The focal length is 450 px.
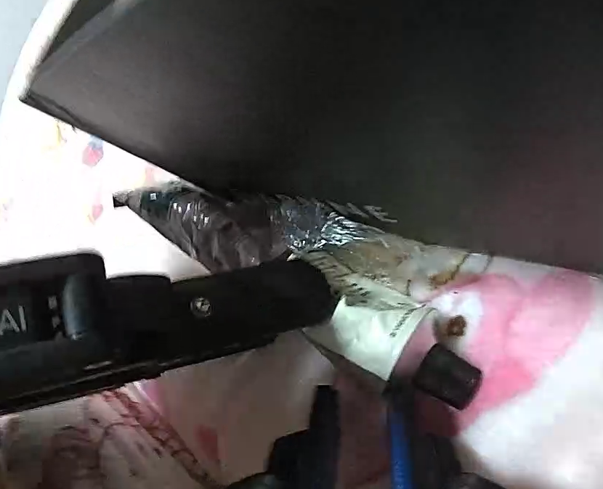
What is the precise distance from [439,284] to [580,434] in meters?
0.053

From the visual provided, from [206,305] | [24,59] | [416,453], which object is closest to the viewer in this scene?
[416,453]

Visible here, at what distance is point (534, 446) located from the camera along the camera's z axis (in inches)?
3.01

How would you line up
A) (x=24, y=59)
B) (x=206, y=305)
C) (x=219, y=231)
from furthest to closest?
(x=24, y=59) > (x=219, y=231) > (x=206, y=305)

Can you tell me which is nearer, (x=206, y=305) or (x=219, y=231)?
(x=206, y=305)

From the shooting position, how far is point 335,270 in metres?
0.128

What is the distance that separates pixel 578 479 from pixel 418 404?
0.043 m

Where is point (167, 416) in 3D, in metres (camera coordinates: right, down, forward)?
(-0.052, 0.063, 0.155)

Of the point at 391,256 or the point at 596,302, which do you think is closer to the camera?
the point at 596,302

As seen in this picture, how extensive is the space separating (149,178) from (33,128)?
0.367m

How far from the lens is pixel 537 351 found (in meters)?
0.088

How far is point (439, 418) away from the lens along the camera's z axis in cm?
9.5

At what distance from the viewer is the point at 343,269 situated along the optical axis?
127mm

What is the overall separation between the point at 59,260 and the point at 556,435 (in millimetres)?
117

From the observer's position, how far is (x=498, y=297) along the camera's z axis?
3.97 inches

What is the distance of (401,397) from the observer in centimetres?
9.9

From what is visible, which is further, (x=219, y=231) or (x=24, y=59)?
(x=24, y=59)

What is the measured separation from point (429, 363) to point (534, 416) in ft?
0.090

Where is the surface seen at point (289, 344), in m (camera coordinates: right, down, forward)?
(-0.004, 0.029, 0.130)

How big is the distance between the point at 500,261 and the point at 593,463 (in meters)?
0.056

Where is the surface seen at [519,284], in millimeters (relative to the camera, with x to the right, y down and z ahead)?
(52, 9, 99)

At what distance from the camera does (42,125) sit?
443 mm

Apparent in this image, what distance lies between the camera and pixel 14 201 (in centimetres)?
45.4
